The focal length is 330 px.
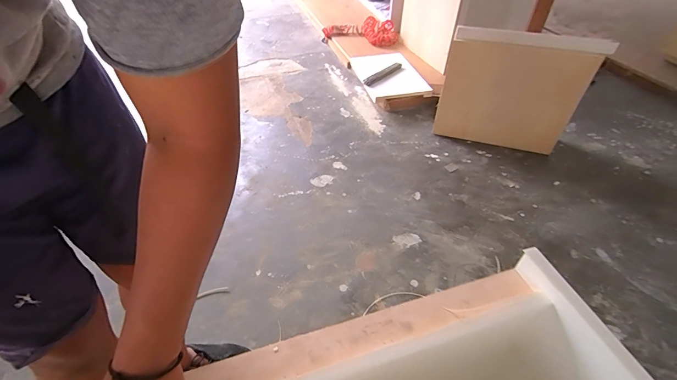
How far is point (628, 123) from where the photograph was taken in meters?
1.77

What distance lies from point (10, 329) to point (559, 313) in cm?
68.2

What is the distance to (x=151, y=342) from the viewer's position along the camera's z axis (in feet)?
0.96

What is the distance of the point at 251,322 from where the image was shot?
95.4 cm

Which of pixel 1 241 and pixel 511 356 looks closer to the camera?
pixel 1 241

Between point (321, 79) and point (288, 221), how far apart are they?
1104 mm

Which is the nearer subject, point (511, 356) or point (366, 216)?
point (511, 356)

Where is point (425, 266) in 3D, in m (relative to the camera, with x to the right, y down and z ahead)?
(0.292, 0.257, 1.107)

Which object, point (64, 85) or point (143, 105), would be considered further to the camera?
point (64, 85)

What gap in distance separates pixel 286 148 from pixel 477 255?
934mm

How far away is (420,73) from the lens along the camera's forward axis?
1.85 metres

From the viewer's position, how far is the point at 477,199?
4.360 feet

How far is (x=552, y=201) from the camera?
4.339 ft

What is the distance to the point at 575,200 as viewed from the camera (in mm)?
1341

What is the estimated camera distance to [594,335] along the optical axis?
39.9cm

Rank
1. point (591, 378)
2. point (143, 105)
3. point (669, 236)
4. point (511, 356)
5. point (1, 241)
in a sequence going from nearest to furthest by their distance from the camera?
point (143, 105), point (1, 241), point (591, 378), point (511, 356), point (669, 236)

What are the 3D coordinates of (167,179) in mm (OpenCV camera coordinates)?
(-137, -9, 265)

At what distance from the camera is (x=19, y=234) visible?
39.6cm

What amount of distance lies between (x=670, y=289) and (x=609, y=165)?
2.055 feet

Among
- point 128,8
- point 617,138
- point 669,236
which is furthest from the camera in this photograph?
point 617,138

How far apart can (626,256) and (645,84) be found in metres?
1.55

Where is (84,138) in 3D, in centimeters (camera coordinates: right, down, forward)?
(-31.4, -6.4, 40.8)

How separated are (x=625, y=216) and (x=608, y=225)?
109mm
